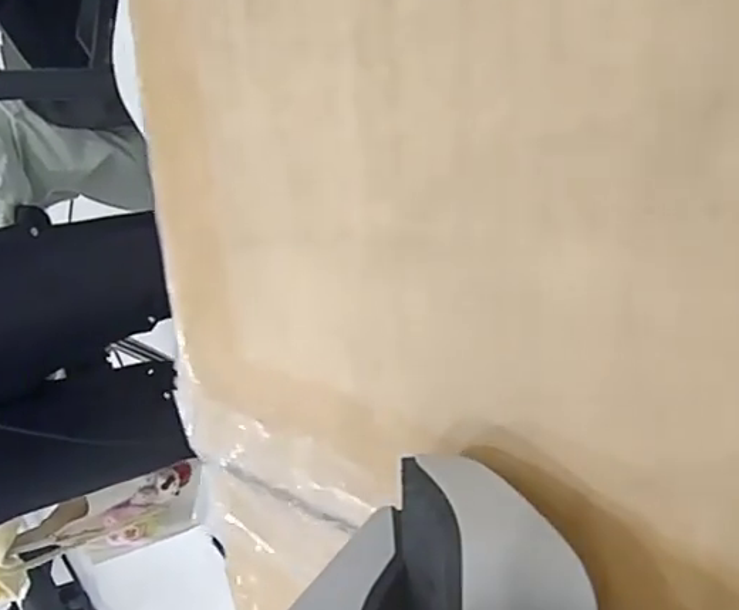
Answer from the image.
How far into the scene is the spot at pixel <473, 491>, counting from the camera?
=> 4.0 in.
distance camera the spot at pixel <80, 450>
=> 33.5 in.
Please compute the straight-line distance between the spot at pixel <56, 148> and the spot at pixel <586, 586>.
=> 54.6 in.
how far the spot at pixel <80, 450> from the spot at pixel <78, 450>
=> 0.1 in.
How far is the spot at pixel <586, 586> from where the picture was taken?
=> 3.3 in.
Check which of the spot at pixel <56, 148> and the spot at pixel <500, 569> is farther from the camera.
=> The spot at pixel <56, 148>.
